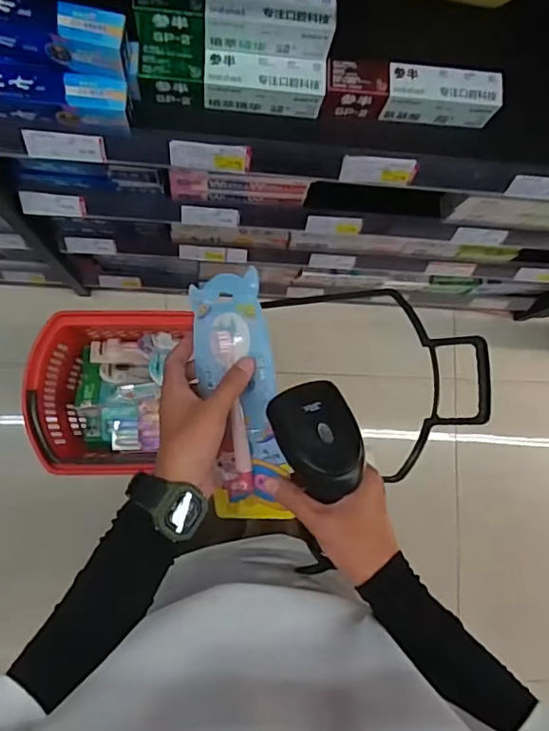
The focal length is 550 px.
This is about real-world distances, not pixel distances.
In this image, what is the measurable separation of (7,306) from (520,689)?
2.142m

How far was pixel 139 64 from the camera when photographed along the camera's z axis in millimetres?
645

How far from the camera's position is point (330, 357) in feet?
5.436

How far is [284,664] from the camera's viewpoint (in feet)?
1.146

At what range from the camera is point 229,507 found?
0.508 metres

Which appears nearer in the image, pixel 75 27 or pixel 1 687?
pixel 1 687

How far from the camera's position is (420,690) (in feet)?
1.074

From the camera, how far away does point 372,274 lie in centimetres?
123.9

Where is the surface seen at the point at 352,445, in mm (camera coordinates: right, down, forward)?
(60, 62, 424)

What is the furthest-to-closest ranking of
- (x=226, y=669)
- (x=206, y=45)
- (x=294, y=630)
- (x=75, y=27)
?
(x=206, y=45) > (x=75, y=27) > (x=294, y=630) > (x=226, y=669)

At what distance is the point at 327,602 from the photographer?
43.9cm

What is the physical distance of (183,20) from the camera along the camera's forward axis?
0.616m

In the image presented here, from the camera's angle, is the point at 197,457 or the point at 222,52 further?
the point at 222,52

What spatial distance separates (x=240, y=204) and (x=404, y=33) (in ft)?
1.655

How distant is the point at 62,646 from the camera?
398mm

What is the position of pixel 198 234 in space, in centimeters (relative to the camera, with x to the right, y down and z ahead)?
(-14.0, -24.3, 102.4)

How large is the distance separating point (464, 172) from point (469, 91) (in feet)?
0.323

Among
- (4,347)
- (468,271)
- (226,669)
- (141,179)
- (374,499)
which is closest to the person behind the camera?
(226,669)

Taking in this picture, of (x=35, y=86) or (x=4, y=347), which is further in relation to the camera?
(x=4, y=347)

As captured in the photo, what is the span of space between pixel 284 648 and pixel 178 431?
0.181 meters

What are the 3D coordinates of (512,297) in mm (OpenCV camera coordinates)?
(607, -173, 1406)

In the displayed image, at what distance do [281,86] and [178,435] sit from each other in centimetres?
46.0

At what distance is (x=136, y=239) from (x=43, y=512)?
1.092 m
